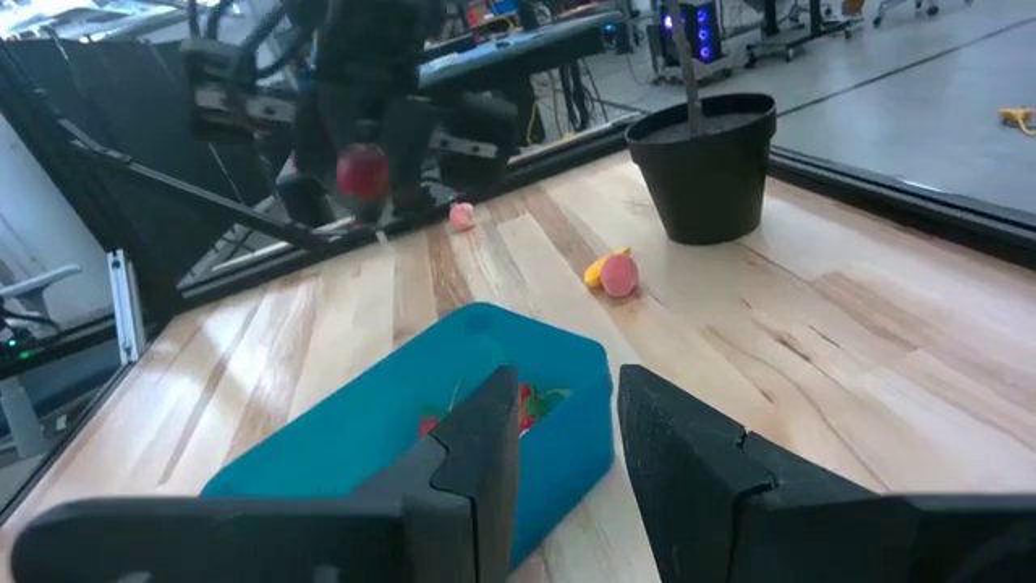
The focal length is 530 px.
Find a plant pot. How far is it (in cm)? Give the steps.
Location: (703, 170)
Edges: (647, 186), (767, 157)
Size in pixels = √((767 - 647)² + (186 - 157)²) = 123 px
Actual size ≈ 9.5 cm
Distance = focal length × actual size / size in pixels = 530 × 9.5 / 123 = 40.9 cm
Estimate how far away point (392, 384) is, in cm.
31.3
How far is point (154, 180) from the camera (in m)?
0.638
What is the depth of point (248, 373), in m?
0.504
